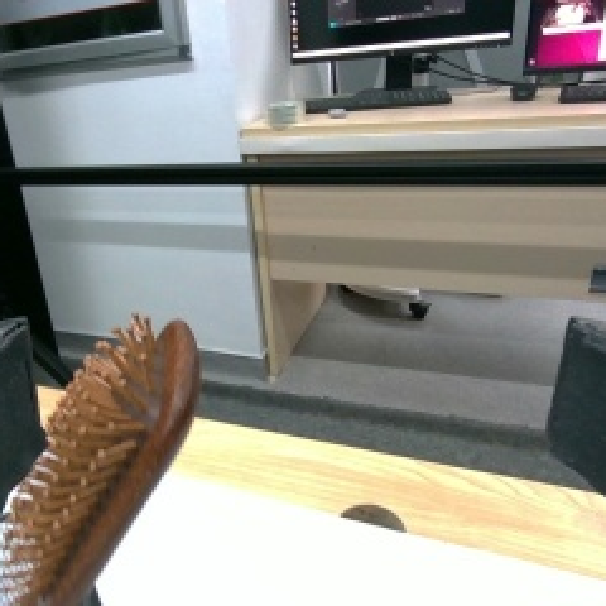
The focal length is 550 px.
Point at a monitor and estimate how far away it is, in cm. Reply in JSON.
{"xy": [395, 31], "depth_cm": 147.8}
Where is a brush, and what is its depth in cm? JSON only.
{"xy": [119, 420], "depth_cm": 18.7}
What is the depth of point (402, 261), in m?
1.380
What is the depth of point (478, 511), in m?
0.401
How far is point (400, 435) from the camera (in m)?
1.408
